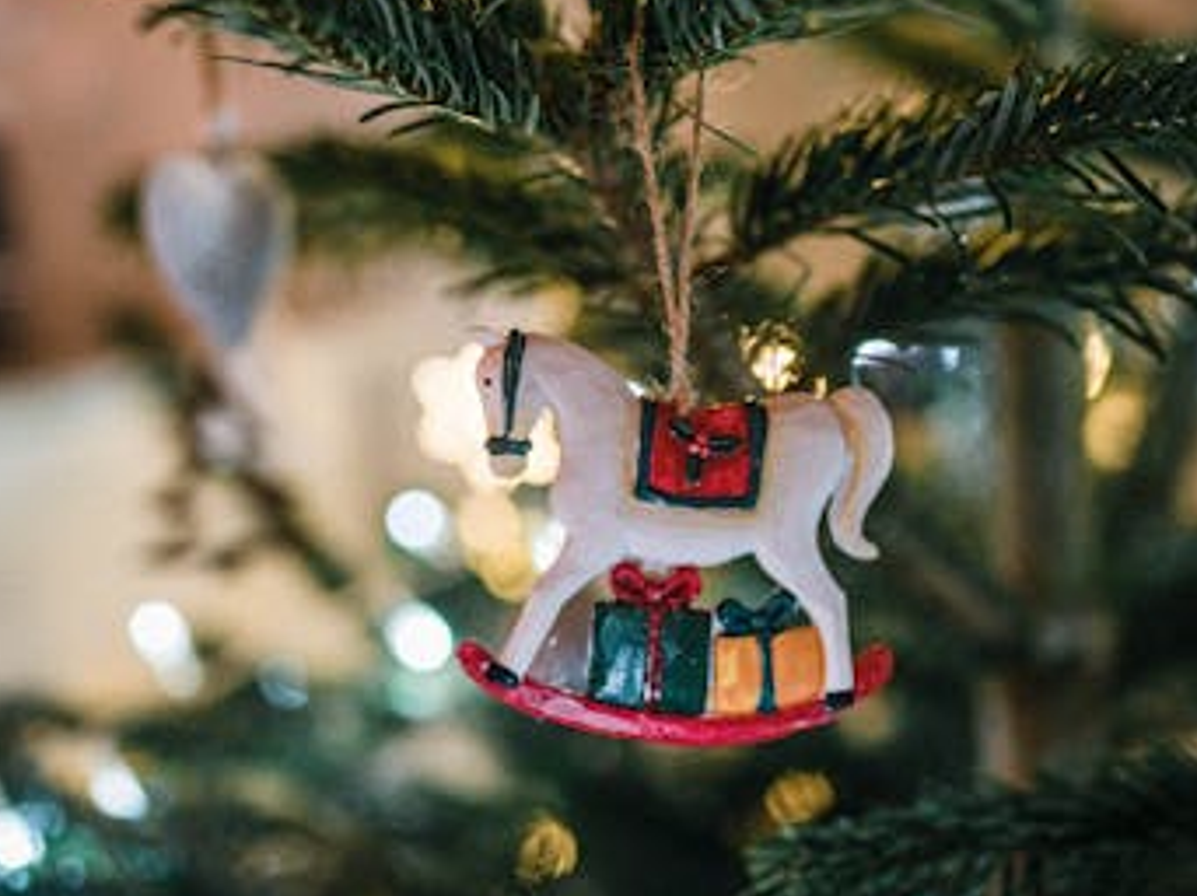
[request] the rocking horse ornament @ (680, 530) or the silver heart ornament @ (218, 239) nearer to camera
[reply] rocking horse ornament
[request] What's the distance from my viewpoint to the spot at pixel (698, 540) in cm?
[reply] 44.3
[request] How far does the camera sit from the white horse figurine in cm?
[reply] 44.2
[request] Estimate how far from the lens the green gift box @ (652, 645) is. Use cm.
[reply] 45.1
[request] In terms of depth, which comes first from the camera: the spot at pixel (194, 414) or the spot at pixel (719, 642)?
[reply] spot at pixel (719, 642)
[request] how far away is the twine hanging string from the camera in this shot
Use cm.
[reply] 43.2
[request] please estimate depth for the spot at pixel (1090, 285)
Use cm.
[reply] 47.0
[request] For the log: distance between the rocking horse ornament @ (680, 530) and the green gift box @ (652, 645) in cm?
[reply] 2.5
